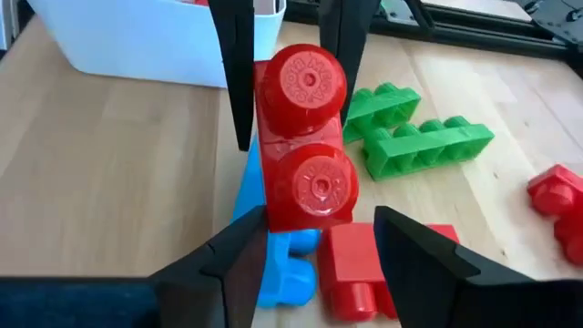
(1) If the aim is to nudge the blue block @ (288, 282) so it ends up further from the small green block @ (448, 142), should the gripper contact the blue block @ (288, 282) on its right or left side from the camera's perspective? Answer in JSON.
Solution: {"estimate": "right"}
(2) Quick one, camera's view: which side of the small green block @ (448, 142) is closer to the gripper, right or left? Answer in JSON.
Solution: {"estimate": "left"}
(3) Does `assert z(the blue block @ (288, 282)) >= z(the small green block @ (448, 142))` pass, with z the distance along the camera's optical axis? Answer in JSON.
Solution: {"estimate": "no"}
